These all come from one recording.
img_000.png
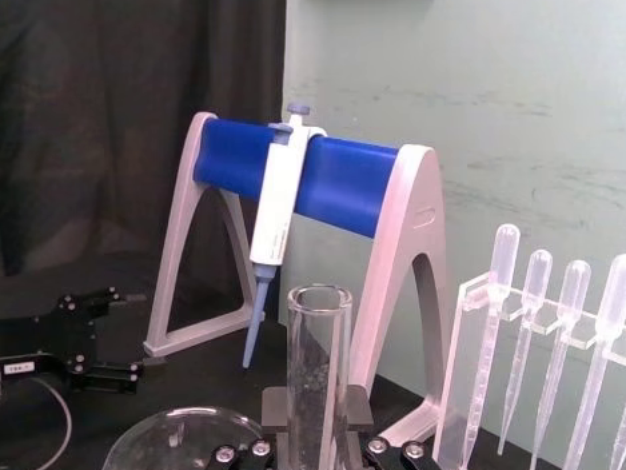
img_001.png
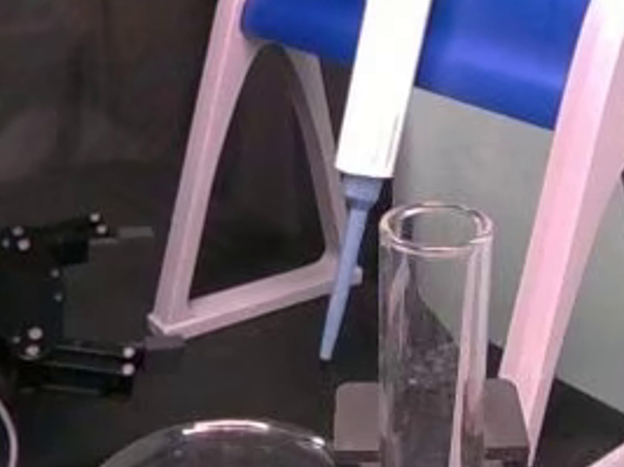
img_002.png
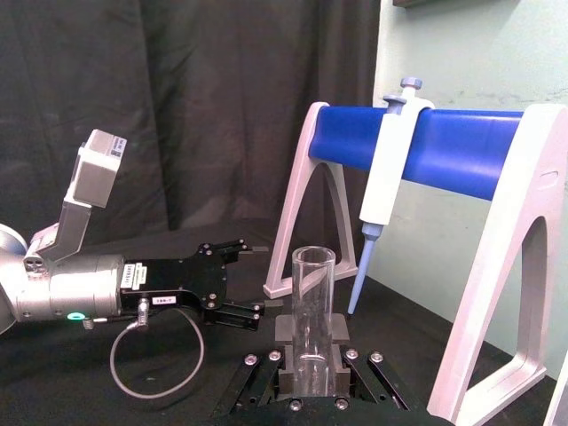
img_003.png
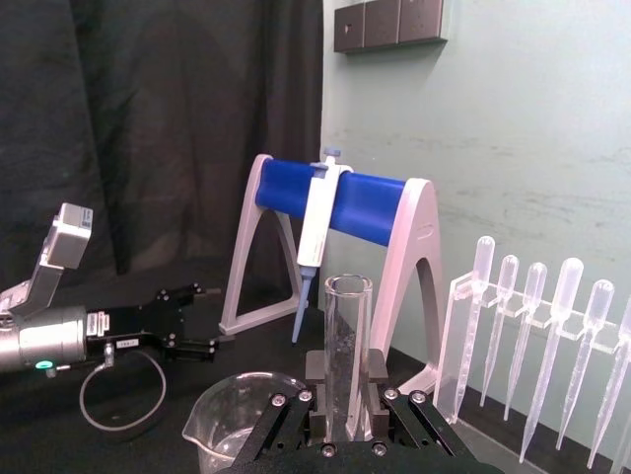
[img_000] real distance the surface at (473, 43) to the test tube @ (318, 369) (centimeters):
71.0
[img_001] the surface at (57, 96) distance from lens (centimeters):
90.2
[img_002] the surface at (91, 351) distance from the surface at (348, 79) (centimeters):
71.1
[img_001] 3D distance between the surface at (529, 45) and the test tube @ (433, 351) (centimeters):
28.9
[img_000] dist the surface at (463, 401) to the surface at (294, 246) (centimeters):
71.7
